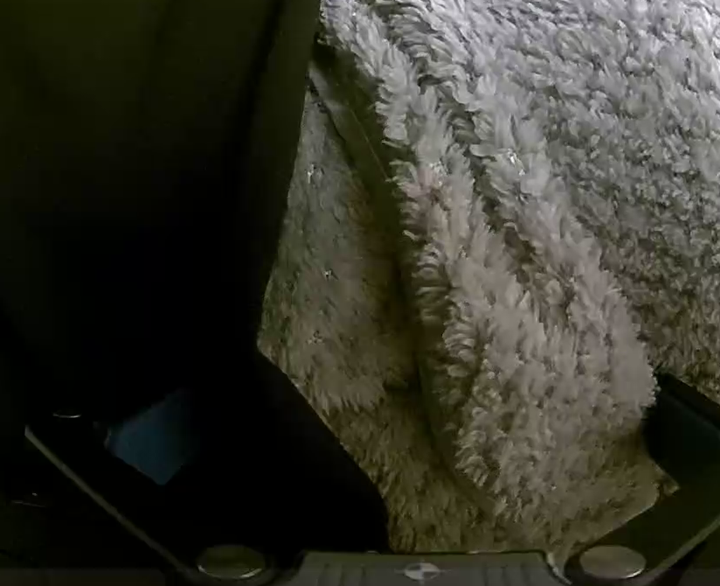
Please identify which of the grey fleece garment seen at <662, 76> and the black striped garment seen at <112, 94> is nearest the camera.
grey fleece garment

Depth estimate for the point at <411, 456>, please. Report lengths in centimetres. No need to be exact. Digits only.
11

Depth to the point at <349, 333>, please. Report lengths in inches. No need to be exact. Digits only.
4

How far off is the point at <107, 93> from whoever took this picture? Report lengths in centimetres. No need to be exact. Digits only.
13

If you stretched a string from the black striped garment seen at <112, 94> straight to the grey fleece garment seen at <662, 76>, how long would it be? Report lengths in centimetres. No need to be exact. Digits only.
11

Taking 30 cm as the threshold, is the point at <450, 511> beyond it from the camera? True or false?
false

